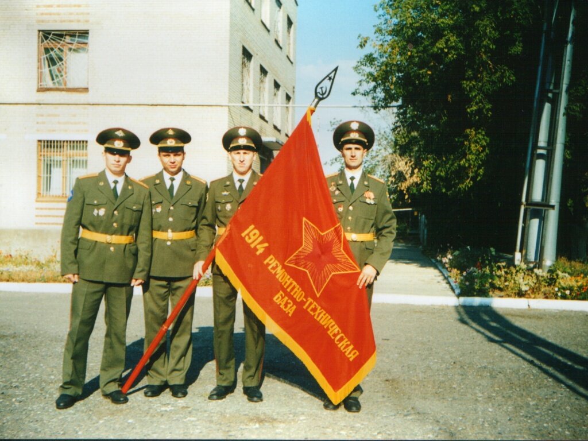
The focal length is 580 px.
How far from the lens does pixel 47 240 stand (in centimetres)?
1667

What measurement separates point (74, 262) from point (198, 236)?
997mm

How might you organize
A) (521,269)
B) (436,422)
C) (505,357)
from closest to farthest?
(436,422) → (505,357) → (521,269)

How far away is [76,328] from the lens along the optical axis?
4477 millimetres

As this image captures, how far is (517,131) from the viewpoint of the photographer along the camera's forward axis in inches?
516

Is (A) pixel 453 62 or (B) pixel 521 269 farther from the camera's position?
(A) pixel 453 62

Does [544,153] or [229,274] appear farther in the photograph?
[544,153]

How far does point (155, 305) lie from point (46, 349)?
2.22 meters

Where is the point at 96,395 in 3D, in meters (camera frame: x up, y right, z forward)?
(-1.43, -1.61, 4.70)

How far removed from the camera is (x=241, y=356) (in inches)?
239

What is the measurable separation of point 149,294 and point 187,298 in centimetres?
39

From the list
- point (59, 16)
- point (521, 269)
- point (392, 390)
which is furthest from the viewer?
point (59, 16)

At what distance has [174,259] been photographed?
4.70 metres

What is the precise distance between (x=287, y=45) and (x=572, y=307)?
19.8 meters

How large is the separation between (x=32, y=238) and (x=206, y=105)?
637 cm

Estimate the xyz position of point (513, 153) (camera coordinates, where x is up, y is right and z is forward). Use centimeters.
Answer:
(155, 509, 1333)

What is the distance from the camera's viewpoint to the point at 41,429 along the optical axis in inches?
155

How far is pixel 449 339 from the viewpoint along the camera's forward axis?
6.98 metres

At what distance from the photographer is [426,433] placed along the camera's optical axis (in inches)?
156

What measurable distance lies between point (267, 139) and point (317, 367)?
16154 mm

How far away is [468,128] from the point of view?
13375 mm

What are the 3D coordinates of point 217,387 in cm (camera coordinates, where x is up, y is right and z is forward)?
(-136, -62, 468)

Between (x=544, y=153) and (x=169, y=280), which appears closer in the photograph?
(x=169, y=280)
